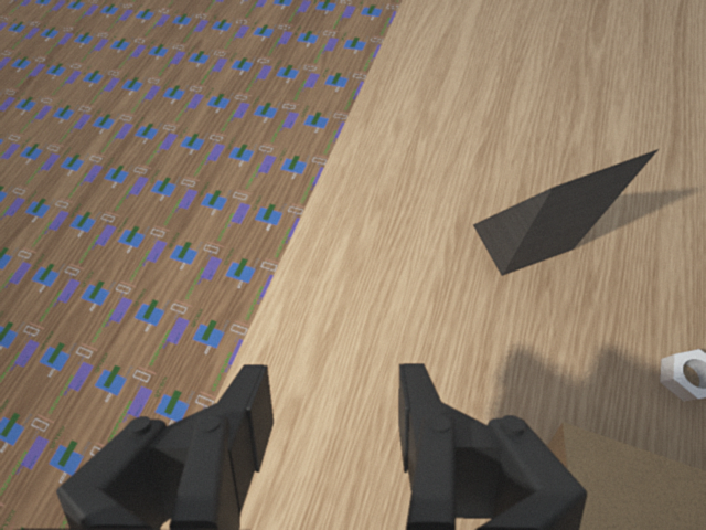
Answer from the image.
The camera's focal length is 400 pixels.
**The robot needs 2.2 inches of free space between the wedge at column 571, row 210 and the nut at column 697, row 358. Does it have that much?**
Yes

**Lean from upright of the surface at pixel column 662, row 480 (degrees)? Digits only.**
56

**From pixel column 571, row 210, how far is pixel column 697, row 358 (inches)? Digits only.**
4.7

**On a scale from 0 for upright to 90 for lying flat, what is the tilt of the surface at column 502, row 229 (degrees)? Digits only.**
0

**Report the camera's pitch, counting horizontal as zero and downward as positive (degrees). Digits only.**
64

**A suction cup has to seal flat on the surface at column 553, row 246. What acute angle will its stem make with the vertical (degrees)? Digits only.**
90

